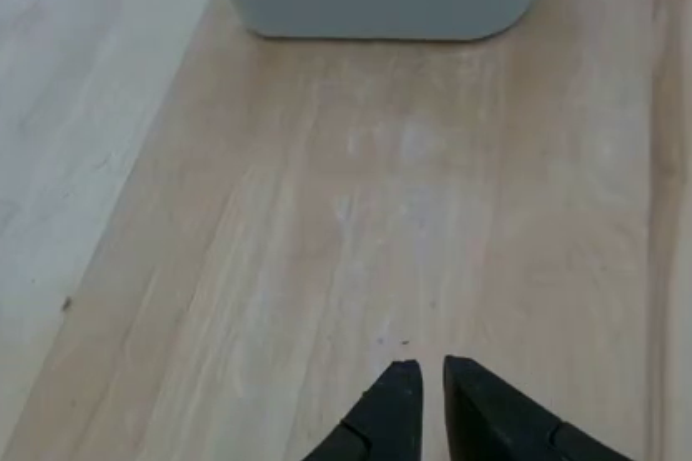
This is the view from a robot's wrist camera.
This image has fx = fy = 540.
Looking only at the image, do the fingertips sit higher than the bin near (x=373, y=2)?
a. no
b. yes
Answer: a
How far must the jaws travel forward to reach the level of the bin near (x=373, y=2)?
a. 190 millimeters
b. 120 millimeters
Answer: b
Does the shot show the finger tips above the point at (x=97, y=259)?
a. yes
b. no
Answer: b
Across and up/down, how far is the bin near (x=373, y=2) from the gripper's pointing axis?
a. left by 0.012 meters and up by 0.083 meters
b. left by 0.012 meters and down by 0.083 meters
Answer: a
